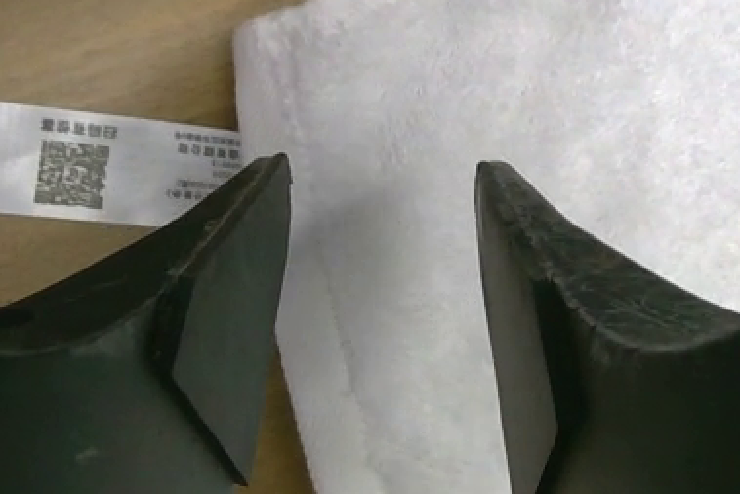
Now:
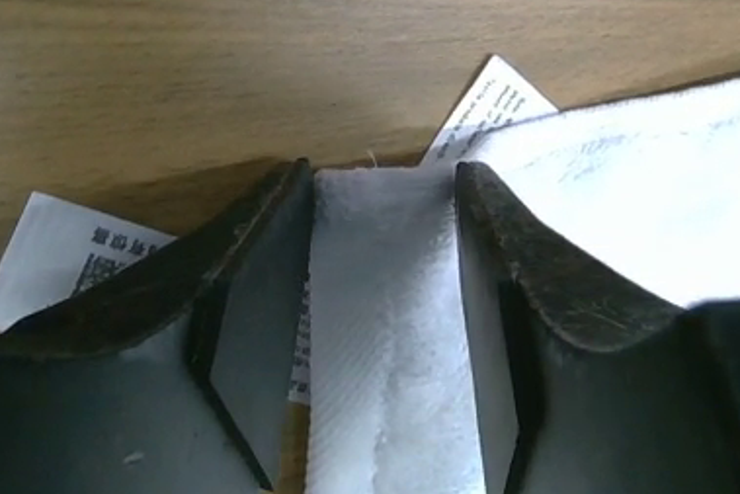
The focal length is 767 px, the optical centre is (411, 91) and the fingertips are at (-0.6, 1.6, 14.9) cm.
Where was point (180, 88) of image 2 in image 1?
out of view
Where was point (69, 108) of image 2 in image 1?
[3, 20]
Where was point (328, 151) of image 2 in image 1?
[228, 15]
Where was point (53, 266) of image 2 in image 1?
[19, 159]
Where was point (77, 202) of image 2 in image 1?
[27, 103]
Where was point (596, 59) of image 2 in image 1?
out of view
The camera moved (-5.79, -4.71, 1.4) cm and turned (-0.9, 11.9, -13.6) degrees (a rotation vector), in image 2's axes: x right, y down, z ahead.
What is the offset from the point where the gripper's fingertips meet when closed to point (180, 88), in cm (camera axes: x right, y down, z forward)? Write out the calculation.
Match in image 1: out of view, so can't triangulate
Depth by eye: about 14.2 cm
Right of the camera = (x - centre x) * depth / focal length = (180 - 411) * 14.2 / 767 = -4.3 cm
Down from the camera = (y - centre y) * depth / focal length = (88 - 91) * 14.2 / 767 = -0.1 cm
Offset = (right, down, depth) - fingertips = (-4.3, -0.1, 14.2) - (-0.6, 1.6, 14.9) = (-3.7, -1.7, -0.7) cm
If I closed now, would that point be between the fingertips? maybe
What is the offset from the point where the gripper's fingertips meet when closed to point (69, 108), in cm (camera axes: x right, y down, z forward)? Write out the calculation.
Match in image 1: (3, 20)
Lens distortion: small
Without the rotation = (3, 20) rotated by (0.9, -11.9, 13.6) degrees = (-194, -132)
Parallax in x = -194 - 69 = -263 px
Pixels from centre = -194 - 411 = -605 px
Depth = (focal length * move right - pixels from centre * move ahead) / parallax = (767 * (-5.79) - (-605) * 1.4) / (-263) = (-4440.93 - (-847)) / (-263) = -3593.93 / (-263) = 13.7 cm
Right of the camera = (x - centre x) * depth / focal length = (69 - 411) * 13.7 / 767 = -6.1 cm
Down from the camera = (y - centre y) * depth / focal length = (108 - 91) * 13.7 / 767 = 0.3 cm
Offset = (right, down, depth) - fingertips = (-6.1, 0.3, 13.7) - (-0.6, 1.6, 14.9) = (-5.5, -1.3, -1.2) cm
If I closed now, would that point be between the fingertips? no
